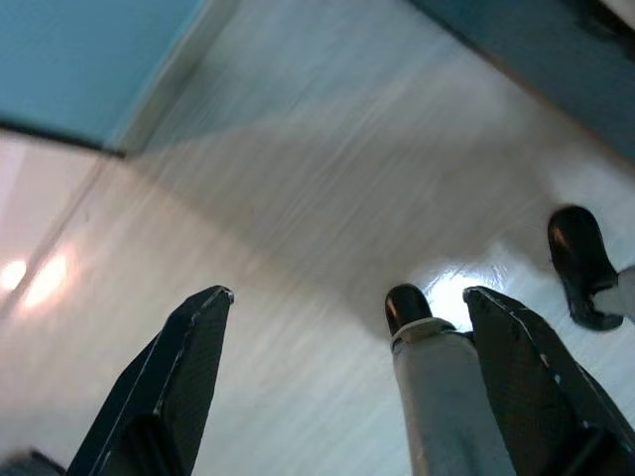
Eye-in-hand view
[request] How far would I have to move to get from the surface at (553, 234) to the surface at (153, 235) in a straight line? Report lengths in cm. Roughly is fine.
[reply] About 61 centimeters apart.
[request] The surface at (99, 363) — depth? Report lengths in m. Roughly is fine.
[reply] Approximately 0.66 meters.
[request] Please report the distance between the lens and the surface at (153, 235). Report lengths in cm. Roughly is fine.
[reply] About 66 centimeters from the camera.
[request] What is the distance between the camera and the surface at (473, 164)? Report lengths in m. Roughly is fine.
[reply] It's 0.61 meters away.
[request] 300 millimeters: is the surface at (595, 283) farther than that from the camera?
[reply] yep
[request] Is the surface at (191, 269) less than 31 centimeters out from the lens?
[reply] nope
